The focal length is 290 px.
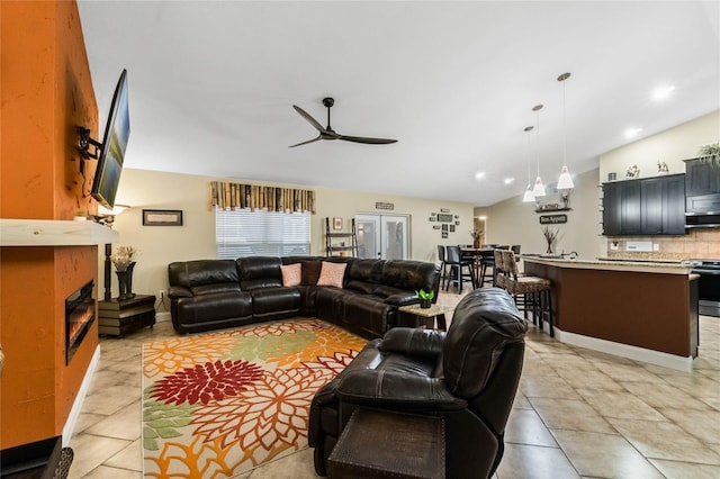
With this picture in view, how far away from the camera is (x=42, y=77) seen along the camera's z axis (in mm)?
1541

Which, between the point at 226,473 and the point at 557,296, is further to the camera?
the point at 557,296

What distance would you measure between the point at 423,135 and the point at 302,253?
3295mm

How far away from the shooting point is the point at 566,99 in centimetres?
396

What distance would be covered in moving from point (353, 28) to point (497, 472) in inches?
126

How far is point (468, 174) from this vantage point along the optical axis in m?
6.57

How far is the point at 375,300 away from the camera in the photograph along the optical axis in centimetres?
373

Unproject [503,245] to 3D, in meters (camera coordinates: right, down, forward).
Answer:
(4.43, 0.19, 8.95)

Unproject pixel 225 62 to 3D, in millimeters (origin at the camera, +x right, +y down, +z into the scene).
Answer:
(-1207, -1591, 2602)

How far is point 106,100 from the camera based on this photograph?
2889 millimetres

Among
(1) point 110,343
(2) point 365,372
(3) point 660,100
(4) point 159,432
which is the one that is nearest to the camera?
(2) point 365,372

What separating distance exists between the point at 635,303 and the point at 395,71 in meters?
3.42

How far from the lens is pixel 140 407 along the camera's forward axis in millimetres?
2186

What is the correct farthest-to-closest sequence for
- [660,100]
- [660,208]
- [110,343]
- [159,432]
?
[660,208] > [660,100] > [110,343] > [159,432]

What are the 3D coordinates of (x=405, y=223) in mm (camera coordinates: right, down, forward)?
(1234, -442, 7844)

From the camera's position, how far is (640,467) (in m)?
1.57

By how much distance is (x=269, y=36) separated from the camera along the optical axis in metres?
2.39

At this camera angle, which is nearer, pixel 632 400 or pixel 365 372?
pixel 365 372

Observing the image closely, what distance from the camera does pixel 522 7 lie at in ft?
7.89

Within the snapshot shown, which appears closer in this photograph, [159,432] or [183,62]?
[159,432]

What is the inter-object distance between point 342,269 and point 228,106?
2909 mm

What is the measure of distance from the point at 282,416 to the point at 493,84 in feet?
13.0

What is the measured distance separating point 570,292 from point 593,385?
4.04ft
